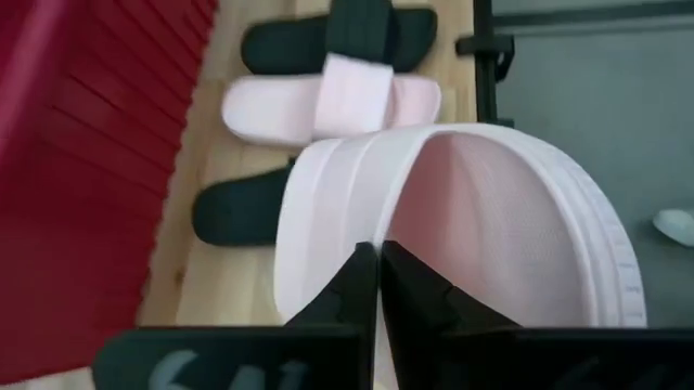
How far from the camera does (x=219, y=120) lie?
472mm

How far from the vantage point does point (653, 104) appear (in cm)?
103.4

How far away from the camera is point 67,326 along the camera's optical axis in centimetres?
30.4

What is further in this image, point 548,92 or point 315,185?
point 548,92

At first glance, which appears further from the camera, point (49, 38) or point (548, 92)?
point (548, 92)

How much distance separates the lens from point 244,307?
0.383 meters

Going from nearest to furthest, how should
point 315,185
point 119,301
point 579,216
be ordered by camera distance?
point 579,216
point 315,185
point 119,301

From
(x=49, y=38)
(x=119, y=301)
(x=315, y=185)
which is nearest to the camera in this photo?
(x=315, y=185)

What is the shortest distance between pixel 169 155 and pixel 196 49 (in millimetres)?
147

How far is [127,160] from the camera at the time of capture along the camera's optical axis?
1.171 ft

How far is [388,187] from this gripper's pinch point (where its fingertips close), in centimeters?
2.3

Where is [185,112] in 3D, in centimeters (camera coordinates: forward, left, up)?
(44.5, 20.8, 11.0)

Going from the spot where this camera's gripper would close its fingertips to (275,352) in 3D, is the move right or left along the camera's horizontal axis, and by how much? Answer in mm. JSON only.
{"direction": "left", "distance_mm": 17}

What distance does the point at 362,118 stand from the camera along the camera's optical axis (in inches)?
14.72

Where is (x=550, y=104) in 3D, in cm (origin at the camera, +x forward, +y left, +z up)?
(109.6, -63.2, 29.5)

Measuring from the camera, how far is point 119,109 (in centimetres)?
34.0

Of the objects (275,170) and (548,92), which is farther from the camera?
(548,92)

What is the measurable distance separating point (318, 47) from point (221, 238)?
0.871 ft

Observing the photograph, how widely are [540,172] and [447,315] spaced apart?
81 mm

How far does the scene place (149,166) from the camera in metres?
0.388

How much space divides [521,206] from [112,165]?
36.1 centimetres

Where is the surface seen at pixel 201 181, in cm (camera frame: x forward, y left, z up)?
(44.9, 19.0, 2.2)

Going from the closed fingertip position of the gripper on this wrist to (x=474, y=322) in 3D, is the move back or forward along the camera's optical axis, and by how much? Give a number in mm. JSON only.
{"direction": "back", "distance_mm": 50}

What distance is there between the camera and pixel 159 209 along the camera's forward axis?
412 mm

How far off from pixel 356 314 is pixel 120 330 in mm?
410

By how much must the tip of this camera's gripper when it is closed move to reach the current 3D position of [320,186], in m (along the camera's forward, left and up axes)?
(0.027, 0.021, 0.024)

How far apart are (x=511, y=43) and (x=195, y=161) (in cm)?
41.9
